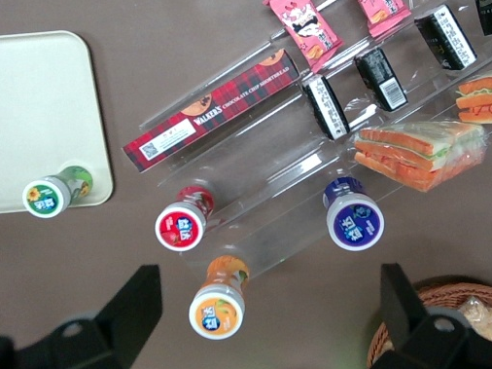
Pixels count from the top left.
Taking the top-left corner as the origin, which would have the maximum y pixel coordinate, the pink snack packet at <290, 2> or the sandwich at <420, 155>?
The sandwich.
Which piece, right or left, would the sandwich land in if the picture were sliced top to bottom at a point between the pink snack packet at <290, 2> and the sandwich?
Right.
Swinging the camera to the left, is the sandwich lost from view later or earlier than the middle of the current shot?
Earlier.
